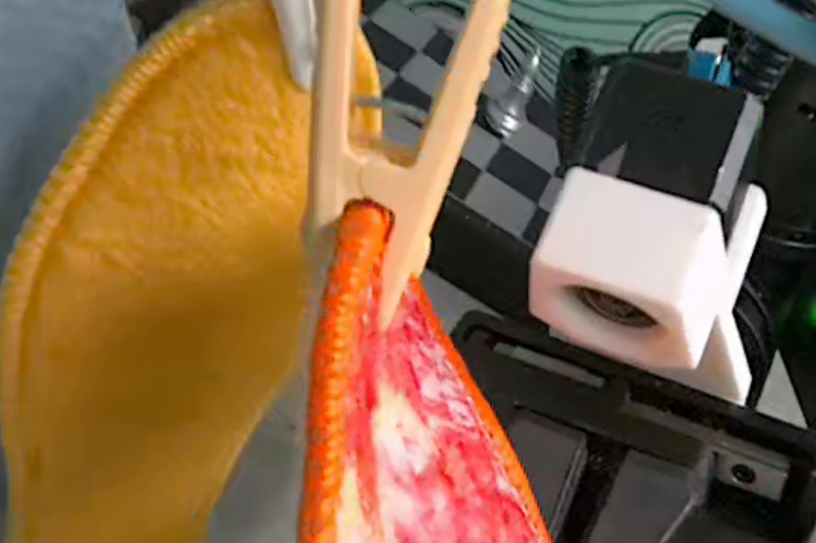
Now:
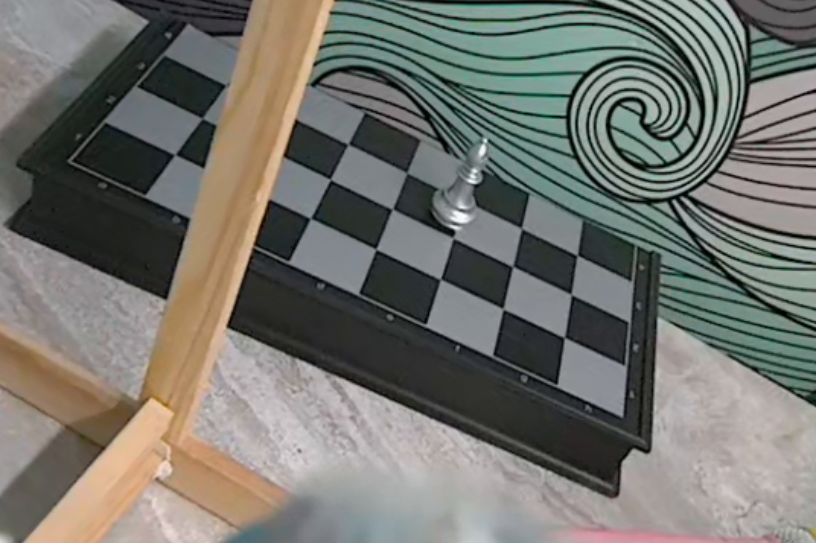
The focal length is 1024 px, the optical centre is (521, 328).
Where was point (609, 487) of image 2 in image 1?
hidden
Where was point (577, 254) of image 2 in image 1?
hidden
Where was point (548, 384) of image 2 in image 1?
hidden
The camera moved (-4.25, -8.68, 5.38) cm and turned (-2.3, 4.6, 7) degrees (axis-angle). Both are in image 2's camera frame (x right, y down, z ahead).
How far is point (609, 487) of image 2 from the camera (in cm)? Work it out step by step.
Same point in image 1: hidden, so can't triangulate
Depth by eye ≈ 58.8 cm
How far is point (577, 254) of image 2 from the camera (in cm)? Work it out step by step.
Same point in image 1: hidden, so can't triangulate
Depth by eye ≈ 66.4 cm
